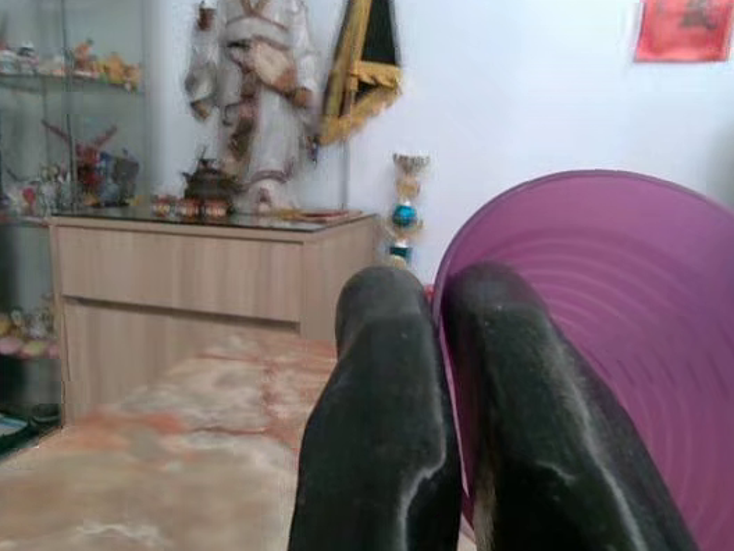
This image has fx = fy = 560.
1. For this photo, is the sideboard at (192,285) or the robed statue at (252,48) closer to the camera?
the sideboard
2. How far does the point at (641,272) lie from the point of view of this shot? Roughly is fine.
13 centimetres
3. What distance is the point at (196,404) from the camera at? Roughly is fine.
68 centimetres
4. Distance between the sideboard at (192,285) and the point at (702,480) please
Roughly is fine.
110 centimetres
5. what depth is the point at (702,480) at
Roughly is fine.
12 centimetres
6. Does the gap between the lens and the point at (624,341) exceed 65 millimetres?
yes
